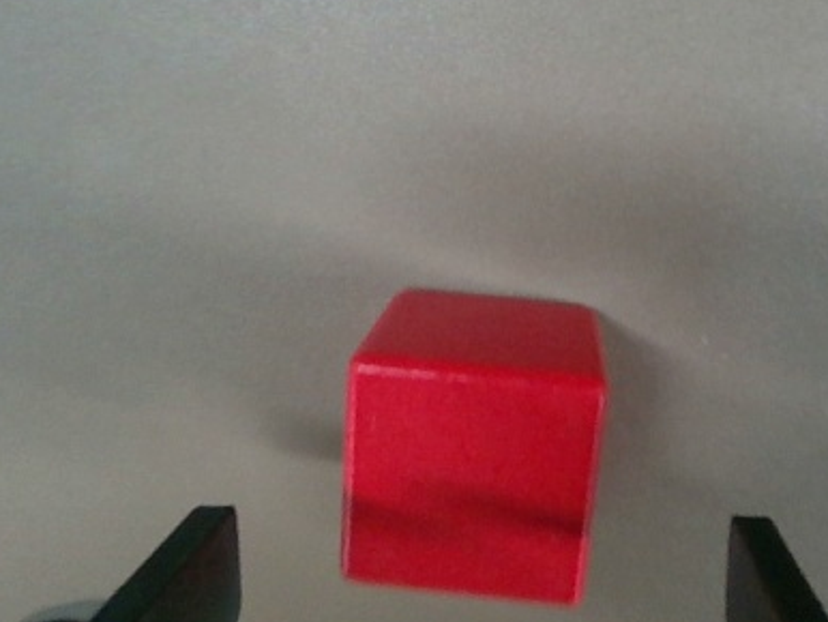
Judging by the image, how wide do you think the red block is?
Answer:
around 5.0 centimeters
